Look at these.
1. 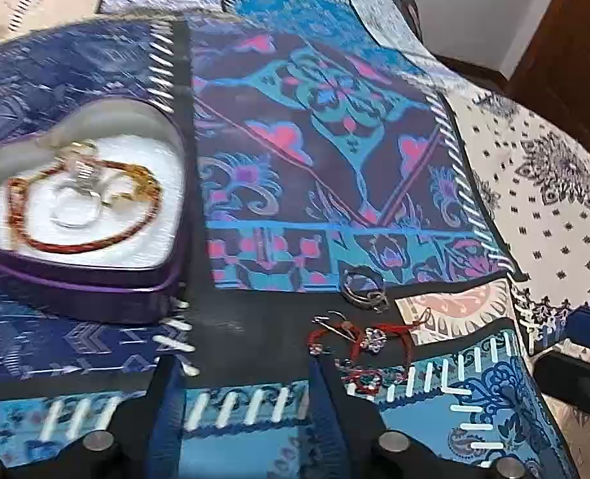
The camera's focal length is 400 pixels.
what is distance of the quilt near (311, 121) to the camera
23.1 centimeters
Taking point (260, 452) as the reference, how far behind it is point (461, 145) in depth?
16.3 centimeters
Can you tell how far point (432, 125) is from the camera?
27.4 centimeters
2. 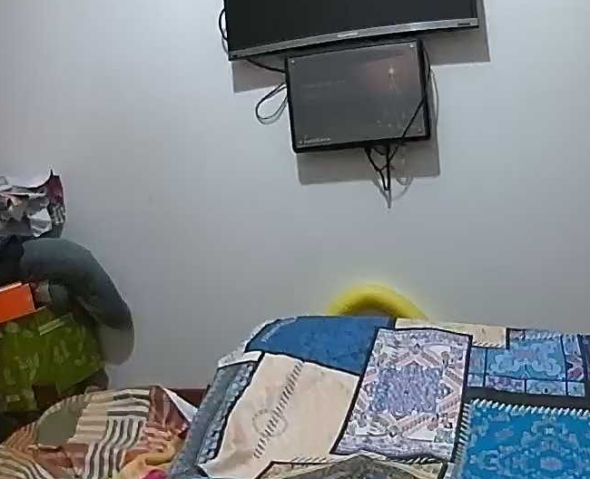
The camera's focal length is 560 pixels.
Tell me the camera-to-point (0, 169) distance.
206.8 centimeters
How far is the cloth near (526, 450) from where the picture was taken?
68.2 centimeters
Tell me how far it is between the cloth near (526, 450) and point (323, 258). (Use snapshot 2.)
109.4 centimeters
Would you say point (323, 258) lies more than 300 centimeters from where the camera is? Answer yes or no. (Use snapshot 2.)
no
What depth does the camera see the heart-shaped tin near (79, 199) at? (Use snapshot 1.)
13.9 centimeters
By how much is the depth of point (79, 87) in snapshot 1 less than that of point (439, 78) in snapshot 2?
134.4 centimeters
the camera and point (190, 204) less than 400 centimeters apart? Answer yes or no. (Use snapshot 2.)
yes
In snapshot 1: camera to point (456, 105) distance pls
30.0 centimeters
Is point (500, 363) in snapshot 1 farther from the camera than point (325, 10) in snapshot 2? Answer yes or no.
no
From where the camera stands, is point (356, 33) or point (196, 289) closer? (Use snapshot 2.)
point (356, 33)
